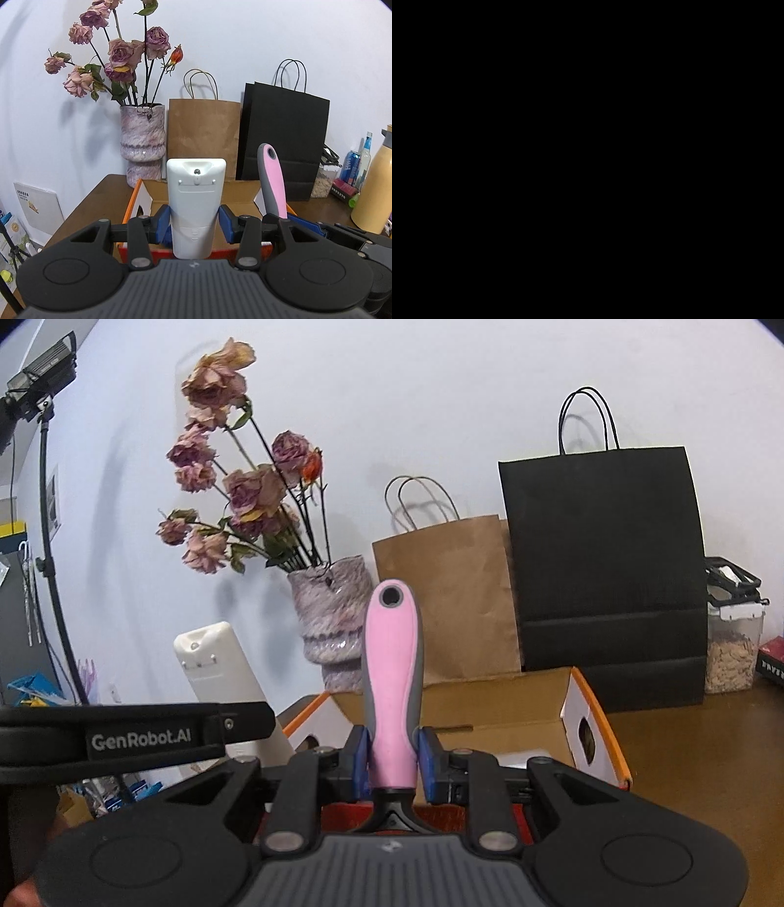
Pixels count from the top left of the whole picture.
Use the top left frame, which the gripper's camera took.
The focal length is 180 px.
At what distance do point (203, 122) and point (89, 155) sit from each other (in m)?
0.452

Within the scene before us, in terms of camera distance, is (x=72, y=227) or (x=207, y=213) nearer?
(x=207, y=213)

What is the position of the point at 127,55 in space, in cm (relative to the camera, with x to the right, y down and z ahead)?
(-13.8, -22.0, 30.6)

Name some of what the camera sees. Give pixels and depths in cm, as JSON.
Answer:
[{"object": "white remote", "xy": [196, 201], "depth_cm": 13.7}]

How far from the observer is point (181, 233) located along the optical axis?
0.148 meters

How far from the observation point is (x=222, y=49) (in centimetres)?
48.0

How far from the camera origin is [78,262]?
0.050m

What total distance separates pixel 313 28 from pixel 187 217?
74.1 centimetres

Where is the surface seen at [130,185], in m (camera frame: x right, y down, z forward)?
(-0.200, 0.068, 0.535)

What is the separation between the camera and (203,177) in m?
0.130

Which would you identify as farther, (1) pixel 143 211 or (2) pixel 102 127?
(2) pixel 102 127

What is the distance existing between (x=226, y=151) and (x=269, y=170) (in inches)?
13.13

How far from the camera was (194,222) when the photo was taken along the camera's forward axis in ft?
0.471

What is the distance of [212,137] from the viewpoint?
0.511 metres

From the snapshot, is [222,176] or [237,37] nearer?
[222,176]

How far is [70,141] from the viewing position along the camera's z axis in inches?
23.63

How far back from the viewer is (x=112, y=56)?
0.985 feet

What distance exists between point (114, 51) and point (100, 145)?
394 millimetres
